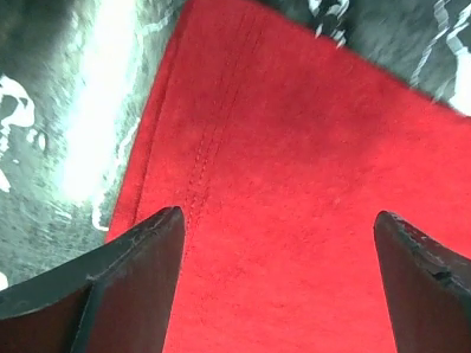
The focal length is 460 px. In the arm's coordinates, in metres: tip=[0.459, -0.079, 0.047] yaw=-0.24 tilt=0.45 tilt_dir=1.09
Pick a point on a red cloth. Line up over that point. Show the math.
Red cloth: at (282, 140)
Going straight down, the gripper lands at: (271, 178)
Error right in the picture: about 0.003 m
Error up in the picture: about 0.015 m
Picture right, in the arm's axes = (cos(yaw), sin(yaw)) = (cos(-0.24), sin(-0.24)) = (0.971, -0.238)
Picture up, in the arm's axes = (-sin(yaw), cos(yaw)) = (0.238, 0.971)
Move = error right * picture right + error up * picture up = 0.003 * (0.971, -0.238) + 0.015 * (0.238, 0.971) = (0.006, 0.014) m
New position = tip + move = (0.459, -0.079) + (0.006, 0.014) = (0.465, -0.065) m
Distance to move = sqrt(0.006^2 + 0.014^2) = 0.015 m
Lined up before moving (within 0.02 m)? 0.015 < 0.02, so yes
